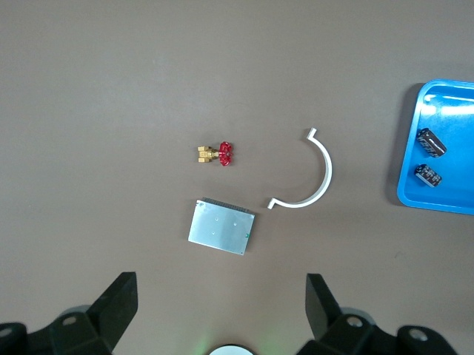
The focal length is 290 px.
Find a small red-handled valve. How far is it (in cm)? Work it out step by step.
Pixel: (208, 153)
Edge pixels: (199, 155), (233, 153)
Size in pixels = sqrt((233 - 199)^2 + (155 - 153)^2) = 34 px
Actual size ≈ 7.2 cm
Distance from the camera = focal length * actual size / size in pixels = 290 * 7.2 / 34 = 61.4 cm
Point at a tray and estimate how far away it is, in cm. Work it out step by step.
Pixel: (445, 101)
Edge pixels: (435, 80), (435, 209)
Size in pixels = 209 - 80 = 129 px
Actual size ≈ 26.6 cm
Distance from the camera = focal length * actual size / size in pixels = 290 * 26.6 / 129 = 59.8 cm
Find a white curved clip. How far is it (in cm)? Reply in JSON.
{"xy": [292, 205], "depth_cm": 63.1}
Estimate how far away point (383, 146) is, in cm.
62.0
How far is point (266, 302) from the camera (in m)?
0.696
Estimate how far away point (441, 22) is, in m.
0.573
